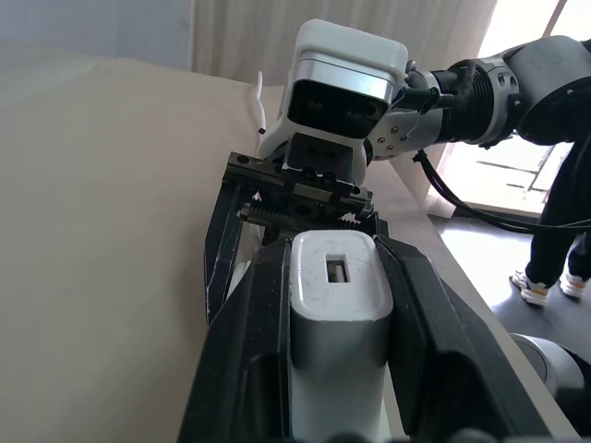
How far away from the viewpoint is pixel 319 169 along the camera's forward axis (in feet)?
0.576

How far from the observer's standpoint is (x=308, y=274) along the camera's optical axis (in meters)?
0.083

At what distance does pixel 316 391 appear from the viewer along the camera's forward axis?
82 mm

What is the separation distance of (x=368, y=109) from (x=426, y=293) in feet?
0.316

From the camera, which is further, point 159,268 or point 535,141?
point 535,141

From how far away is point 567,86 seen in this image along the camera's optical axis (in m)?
0.233

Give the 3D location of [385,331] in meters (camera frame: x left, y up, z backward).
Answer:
(-0.019, -0.022, -0.075)

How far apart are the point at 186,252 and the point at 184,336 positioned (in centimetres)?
6.2

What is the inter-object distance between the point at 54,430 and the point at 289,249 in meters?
0.105

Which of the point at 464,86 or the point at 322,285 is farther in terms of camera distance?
the point at 464,86

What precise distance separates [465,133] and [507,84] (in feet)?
0.136

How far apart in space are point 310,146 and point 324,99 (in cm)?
3.7

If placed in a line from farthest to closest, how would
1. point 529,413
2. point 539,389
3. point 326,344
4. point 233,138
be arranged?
1. point 233,138
2. point 539,389
3. point 326,344
4. point 529,413

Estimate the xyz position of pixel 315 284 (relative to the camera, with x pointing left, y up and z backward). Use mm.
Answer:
(-5, -14, -81)

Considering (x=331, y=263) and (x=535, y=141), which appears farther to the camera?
(x=535, y=141)

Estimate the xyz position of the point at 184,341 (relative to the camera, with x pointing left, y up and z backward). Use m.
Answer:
(0.048, -0.052, -0.159)

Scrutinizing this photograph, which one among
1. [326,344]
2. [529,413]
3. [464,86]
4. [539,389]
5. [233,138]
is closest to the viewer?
[529,413]

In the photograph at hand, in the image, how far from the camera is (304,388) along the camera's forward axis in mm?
82

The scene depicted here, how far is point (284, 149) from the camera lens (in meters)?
0.192

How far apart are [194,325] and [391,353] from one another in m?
0.113

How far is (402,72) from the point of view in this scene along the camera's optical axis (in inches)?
5.48

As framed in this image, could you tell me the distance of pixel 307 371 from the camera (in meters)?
0.079

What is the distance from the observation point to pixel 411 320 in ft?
0.221
